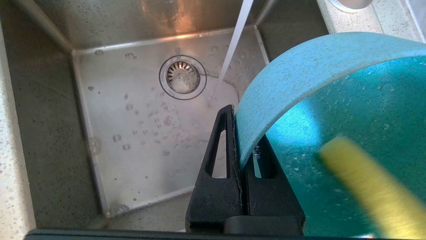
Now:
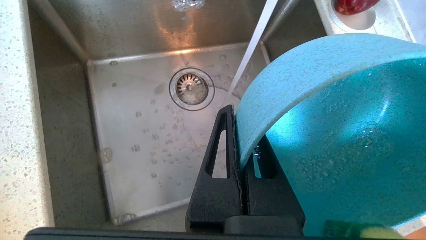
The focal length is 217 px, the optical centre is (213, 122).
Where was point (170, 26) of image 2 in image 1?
[157, 11]
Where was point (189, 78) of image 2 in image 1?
[180, 66]
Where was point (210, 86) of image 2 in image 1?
[202, 73]
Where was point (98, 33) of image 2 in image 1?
[80, 20]
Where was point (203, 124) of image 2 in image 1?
[196, 114]
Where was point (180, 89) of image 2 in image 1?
[171, 77]
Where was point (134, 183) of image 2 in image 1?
[126, 175]
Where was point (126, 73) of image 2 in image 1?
[113, 62]
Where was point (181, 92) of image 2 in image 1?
[171, 81]
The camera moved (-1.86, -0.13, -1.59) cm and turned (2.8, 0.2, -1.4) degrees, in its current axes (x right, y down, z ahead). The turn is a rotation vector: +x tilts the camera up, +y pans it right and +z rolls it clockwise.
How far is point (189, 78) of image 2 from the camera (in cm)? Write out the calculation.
In image 1: (180, 66)
Lens distortion: small
Without the rotation = (180, 66) rotated by (-2.8, -0.2, 1.4) degrees = (181, 76)
Disparity in x = 181 - 189 = -8 px, too small to triangulate
Estimated depth: about 54.7 cm
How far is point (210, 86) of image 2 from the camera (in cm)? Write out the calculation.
In image 1: (202, 73)
Lens distortion: small
Without the rotation = (202, 73) rotated by (-2.8, -0.2, 1.4) degrees = (202, 84)
Disparity in x = 202 - 210 = -8 px, too small to triangulate
Estimated depth: about 55.7 cm
